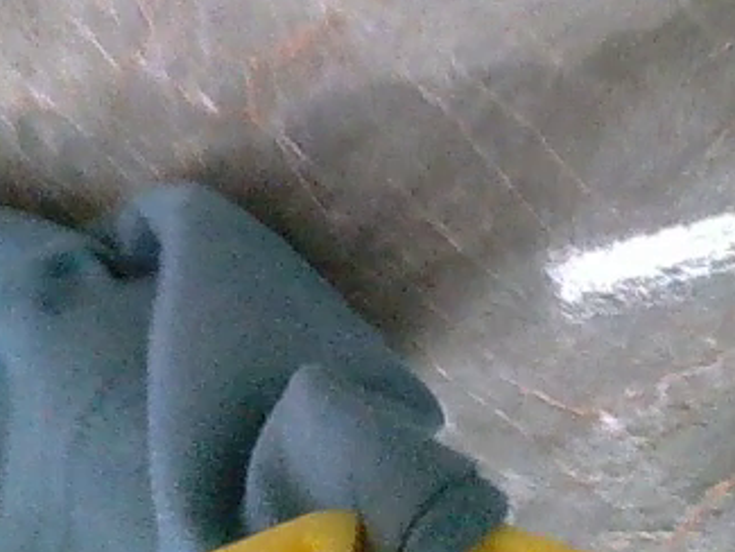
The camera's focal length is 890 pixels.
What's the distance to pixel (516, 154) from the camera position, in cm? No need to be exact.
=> 13 cm
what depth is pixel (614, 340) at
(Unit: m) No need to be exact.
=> 0.14 m
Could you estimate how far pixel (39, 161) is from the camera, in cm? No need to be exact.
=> 20 cm
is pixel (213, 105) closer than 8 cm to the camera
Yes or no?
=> No
